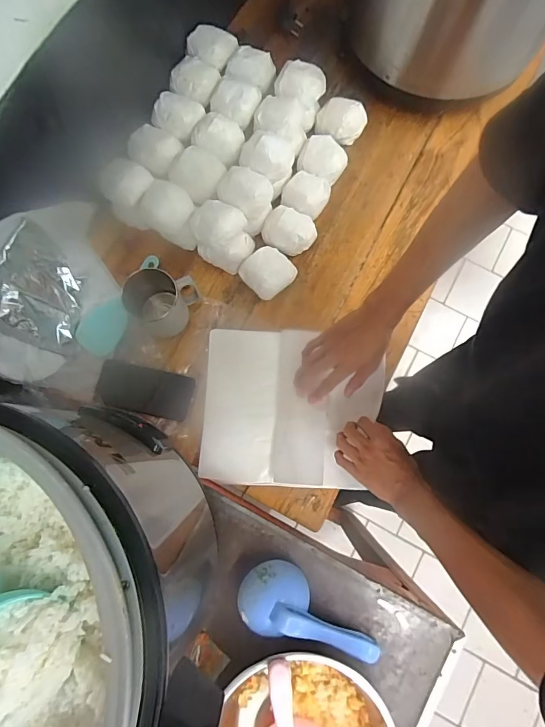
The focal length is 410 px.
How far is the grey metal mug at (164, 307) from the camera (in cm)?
64.2
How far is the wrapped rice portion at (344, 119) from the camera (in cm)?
73.5
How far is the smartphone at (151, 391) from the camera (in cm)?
66.1
